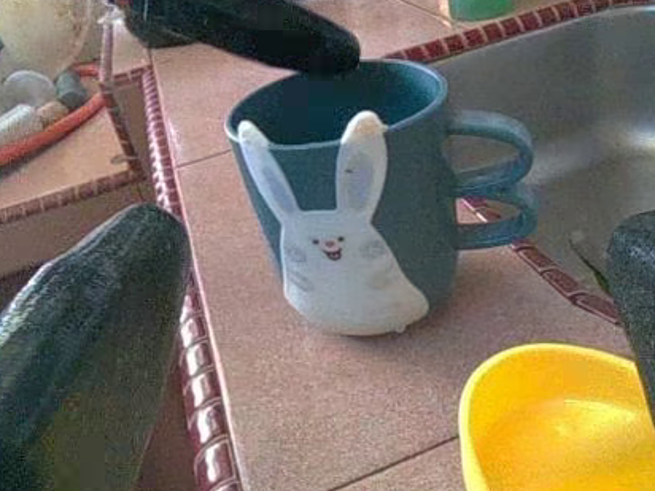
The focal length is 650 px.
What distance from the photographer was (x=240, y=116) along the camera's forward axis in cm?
23.9

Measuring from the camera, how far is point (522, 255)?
0.928 feet

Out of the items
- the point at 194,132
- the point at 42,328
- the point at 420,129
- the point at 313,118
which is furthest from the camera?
the point at 194,132

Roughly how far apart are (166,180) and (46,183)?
1.205ft

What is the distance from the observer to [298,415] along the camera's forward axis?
0.242 metres

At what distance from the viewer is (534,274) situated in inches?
10.64

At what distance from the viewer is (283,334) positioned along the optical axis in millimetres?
282

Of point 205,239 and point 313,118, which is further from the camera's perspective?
point 205,239

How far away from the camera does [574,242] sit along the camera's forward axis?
52.8 centimetres

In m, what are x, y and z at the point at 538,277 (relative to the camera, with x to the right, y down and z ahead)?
(0.089, 0.013, 0.268)

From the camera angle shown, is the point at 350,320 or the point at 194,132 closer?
the point at 350,320

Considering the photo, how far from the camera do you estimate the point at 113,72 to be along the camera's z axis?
0.692 metres

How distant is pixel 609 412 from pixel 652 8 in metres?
0.515

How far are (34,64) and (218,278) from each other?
2.809 ft

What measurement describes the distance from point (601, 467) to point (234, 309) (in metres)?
0.193

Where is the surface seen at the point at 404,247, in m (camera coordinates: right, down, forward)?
(0.027, 0.000, 0.223)

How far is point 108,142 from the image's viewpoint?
0.804m

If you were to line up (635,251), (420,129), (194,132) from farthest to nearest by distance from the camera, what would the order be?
(194,132) > (420,129) > (635,251)

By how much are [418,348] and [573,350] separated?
10.3cm

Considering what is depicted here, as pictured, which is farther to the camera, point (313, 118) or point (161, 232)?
point (313, 118)

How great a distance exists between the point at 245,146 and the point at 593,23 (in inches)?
18.46

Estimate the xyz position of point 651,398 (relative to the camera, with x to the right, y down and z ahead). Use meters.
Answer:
(0.044, 0.021, 0.085)

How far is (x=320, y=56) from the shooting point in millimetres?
234
